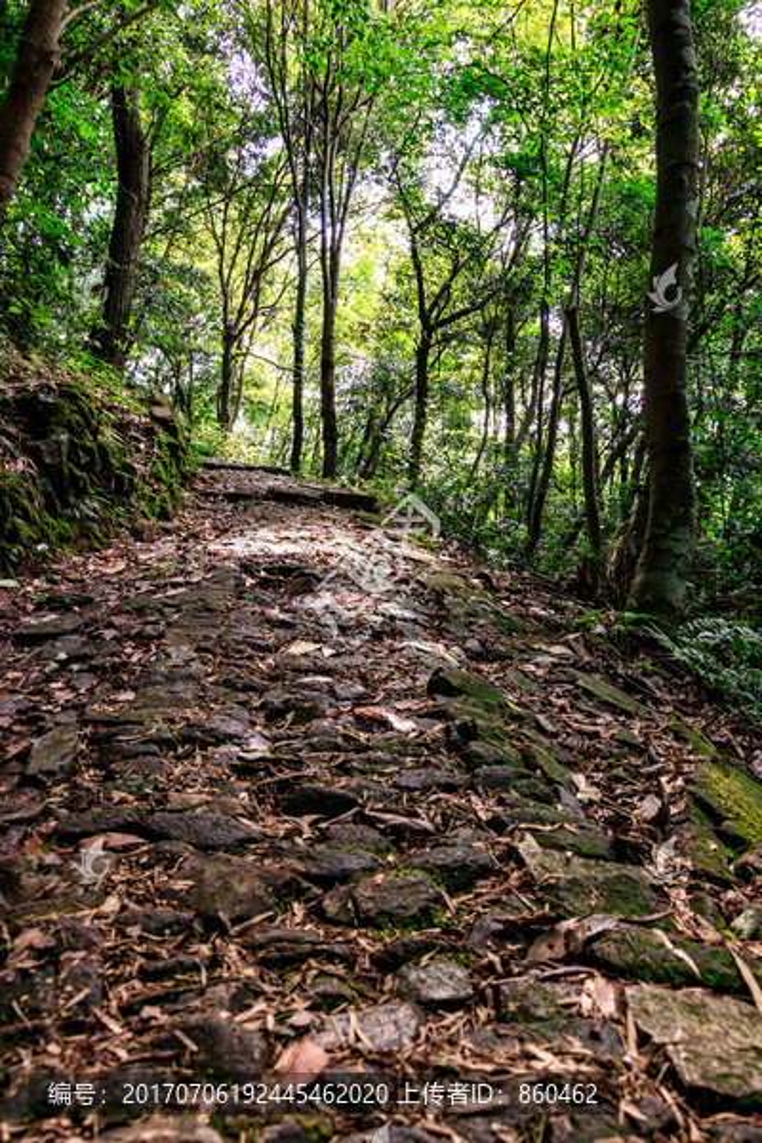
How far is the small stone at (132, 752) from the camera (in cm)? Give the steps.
Edges: (98, 755), (159, 746)
Real span ≈ 21.1 cm
Apparent span = √((159 − 98)² + (755 − 746)²) = 62 px
Focal length ≈ 600 px
Depth = focal length × real span / apparent span = 600 × 21.1 / 62 = 204.2 cm
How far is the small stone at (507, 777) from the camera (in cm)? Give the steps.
Edges: (474, 777), (533, 774)
Real span ≈ 21.7 cm
Apparent span = √((533 − 474)² + (777 − 774)²) = 59 px
Depth = focal length × real span / apparent span = 600 × 21.7 / 59 = 220.7 cm
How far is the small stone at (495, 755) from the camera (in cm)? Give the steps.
Edges: (462, 753), (519, 754)
Real span ≈ 22.1 cm
Apparent span = √((519 − 462)² + (754 − 753)²) = 57 px
Depth = focal length × real span / apparent span = 600 × 22.1 / 57 = 232.6 cm
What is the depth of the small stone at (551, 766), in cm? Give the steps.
Edges: (521, 749), (577, 788)
Real span ≈ 26.9 cm
Apparent span = √((577 − 521)² + (788 − 749)²) = 68 px
Depth = focal length × real span / apparent span = 600 × 26.9 / 68 = 237.4 cm
